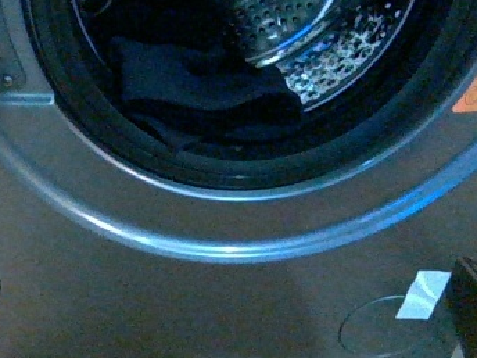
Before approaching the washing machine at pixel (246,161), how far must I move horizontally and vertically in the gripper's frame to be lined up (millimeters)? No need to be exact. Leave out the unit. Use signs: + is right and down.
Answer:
+68, +198
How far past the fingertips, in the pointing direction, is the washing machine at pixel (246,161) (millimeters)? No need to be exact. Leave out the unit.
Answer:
394
